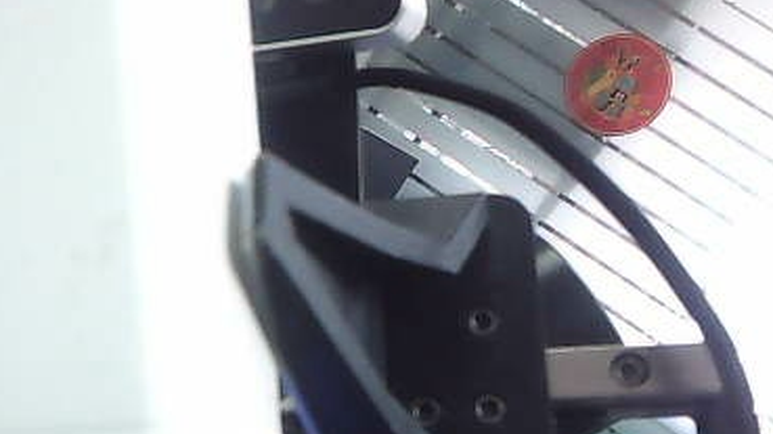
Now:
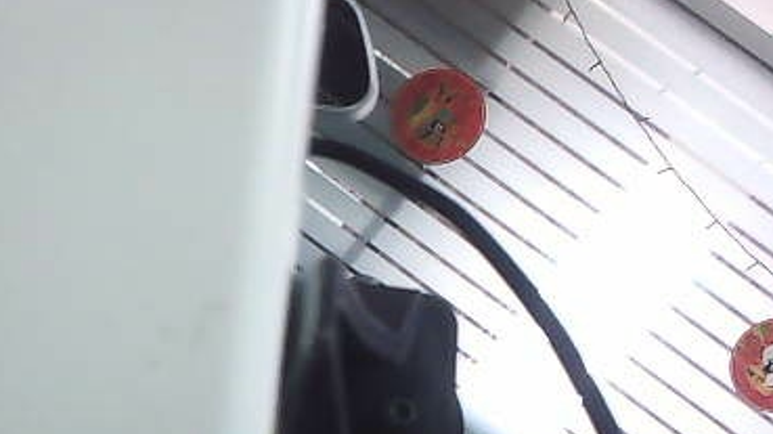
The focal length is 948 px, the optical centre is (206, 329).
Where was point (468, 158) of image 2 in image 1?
[652, 127]
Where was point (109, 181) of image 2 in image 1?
moved
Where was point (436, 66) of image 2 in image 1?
[615, 31]
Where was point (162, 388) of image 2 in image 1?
moved
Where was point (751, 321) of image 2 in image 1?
out of view
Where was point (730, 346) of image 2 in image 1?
out of view
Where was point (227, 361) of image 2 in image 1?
moved
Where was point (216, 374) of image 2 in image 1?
moved
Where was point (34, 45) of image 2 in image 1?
moved
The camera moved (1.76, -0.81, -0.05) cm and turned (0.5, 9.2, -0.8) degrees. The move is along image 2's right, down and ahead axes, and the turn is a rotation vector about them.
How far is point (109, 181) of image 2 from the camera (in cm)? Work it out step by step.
Match in image 1: it moved, so can't triangulate
Depth ≈ 7.7 cm
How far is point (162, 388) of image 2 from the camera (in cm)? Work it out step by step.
Match in image 1: it moved, so can't triangulate
Depth ≈ 7.8 cm
